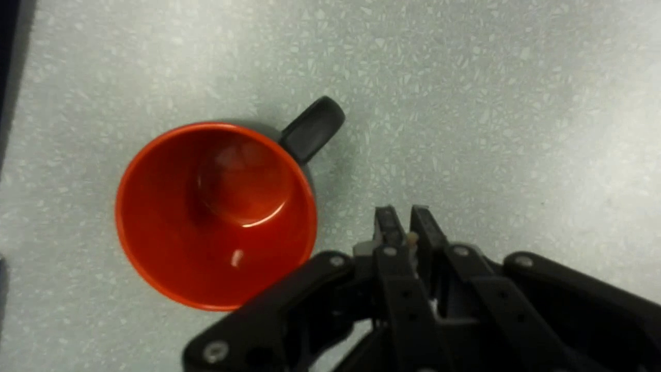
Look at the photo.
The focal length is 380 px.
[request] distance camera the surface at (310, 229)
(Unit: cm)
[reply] It's about 19.9 cm away.
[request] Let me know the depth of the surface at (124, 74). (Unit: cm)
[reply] Maybe 23.9 cm.
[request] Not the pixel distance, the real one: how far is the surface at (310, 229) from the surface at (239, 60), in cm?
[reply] 11.9 cm or so.
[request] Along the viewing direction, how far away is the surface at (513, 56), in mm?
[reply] That's 241 mm.
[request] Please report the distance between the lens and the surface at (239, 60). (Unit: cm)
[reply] It's about 23.9 cm away.
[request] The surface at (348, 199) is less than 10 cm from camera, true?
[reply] No.
